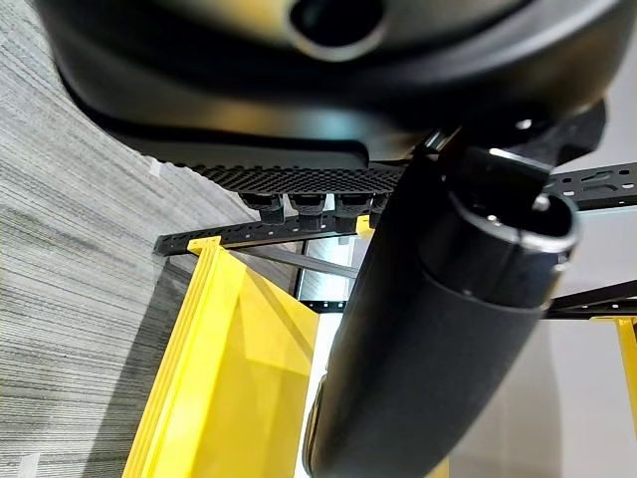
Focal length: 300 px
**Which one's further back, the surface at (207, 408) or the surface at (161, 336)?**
The surface at (161, 336).

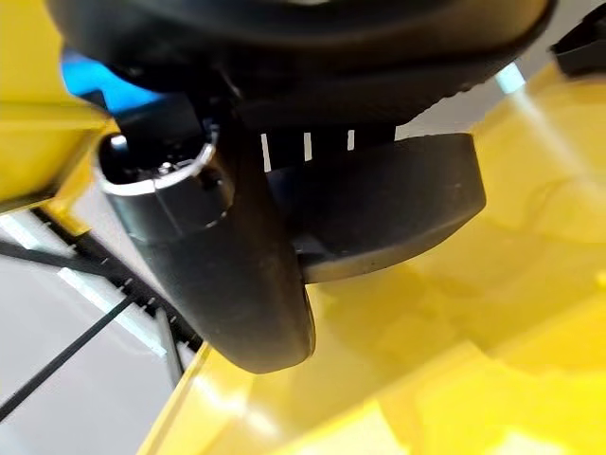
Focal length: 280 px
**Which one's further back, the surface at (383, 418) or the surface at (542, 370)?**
The surface at (383, 418).

